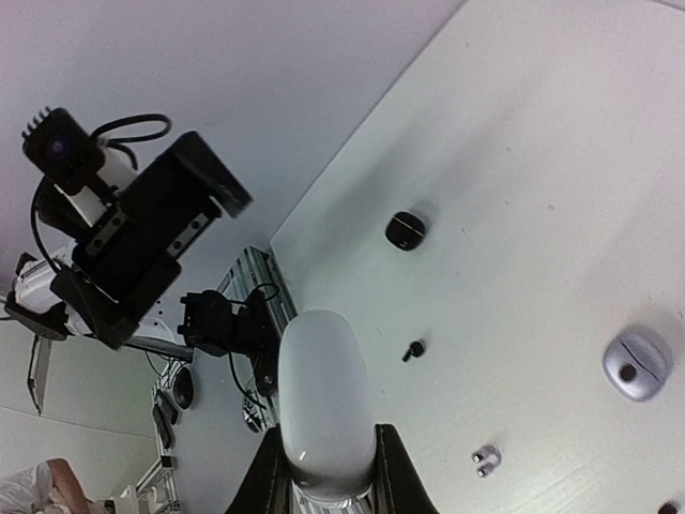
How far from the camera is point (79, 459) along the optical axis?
150.0cm

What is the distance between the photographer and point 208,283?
746 mm

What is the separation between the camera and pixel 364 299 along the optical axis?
494mm

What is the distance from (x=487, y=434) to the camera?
1.024 ft

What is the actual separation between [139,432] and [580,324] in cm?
190.7

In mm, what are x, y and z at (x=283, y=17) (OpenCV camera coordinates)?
(-79, -365, 475)

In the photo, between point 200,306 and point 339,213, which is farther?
point 339,213

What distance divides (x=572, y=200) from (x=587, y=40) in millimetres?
241

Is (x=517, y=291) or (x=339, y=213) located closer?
(x=517, y=291)

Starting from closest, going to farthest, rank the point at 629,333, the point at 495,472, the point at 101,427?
the point at 629,333 < the point at 495,472 < the point at 101,427

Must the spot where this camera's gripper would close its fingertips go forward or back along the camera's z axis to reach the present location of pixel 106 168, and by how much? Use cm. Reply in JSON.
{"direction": "forward", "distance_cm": 13.5}

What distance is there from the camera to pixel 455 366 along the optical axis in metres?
0.365

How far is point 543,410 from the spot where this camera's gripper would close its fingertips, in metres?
0.283

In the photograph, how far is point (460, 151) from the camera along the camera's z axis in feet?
1.484

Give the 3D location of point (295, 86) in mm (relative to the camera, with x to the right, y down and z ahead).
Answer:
(-64, -280, 555)

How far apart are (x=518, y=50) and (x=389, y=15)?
228 mm

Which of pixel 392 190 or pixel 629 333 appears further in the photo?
pixel 392 190

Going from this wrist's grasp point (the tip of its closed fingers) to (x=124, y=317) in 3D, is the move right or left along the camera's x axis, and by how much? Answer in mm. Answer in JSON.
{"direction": "left", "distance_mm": 141}

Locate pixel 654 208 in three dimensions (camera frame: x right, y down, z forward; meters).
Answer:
(0.301, -0.047, 0.254)

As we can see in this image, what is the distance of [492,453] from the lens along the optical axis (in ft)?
0.977

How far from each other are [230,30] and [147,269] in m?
0.414

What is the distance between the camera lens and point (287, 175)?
2.143ft

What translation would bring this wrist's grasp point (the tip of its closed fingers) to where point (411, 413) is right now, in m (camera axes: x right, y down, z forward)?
(0.086, 0.123, 0.289)

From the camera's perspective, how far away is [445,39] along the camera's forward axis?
1.774 feet

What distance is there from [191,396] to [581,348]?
748 millimetres

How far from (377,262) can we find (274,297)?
0.721 ft

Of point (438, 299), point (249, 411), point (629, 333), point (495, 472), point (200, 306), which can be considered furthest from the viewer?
point (249, 411)
